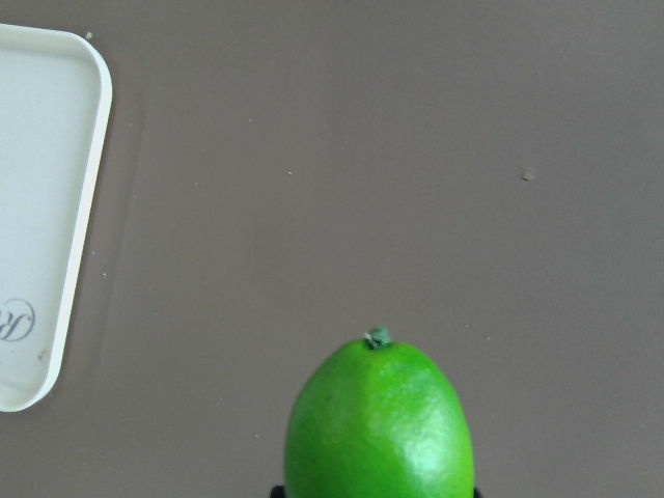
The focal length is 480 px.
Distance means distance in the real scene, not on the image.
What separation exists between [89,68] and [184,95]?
63mm

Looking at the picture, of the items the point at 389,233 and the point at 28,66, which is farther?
the point at 28,66

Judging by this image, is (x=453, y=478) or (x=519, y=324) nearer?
(x=453, y=478)

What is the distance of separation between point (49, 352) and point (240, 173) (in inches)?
6.22

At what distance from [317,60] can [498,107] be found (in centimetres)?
9.5

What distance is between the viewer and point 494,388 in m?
0.229

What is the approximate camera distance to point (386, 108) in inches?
9.54

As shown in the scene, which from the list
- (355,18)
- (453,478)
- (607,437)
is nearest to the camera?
(453,478)

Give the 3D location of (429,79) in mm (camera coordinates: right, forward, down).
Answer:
(47, 238, -83)

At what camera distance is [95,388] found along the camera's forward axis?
10.97 inches

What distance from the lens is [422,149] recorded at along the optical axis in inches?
9.38

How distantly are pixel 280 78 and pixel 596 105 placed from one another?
0.155 meters

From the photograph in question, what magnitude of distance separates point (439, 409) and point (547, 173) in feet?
0.487

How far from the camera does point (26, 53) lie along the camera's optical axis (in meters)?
0.290

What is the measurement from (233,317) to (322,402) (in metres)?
0.146

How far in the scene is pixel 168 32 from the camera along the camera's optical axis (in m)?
0.270

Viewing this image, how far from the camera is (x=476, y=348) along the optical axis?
23.1 centimetres

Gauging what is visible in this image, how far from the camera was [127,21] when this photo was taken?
277mm

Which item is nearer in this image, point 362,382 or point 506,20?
point 362,382

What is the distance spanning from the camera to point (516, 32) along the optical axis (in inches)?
9.00

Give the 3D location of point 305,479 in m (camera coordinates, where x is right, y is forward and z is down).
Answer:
(-0.007, 0.118, 0.057)

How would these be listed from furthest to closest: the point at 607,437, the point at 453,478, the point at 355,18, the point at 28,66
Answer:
the point at 28,66, the point at 355,18, the point at 607,437, the point at 453,478

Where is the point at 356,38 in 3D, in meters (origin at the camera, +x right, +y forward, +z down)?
(0.012, 0.246, -0.107)
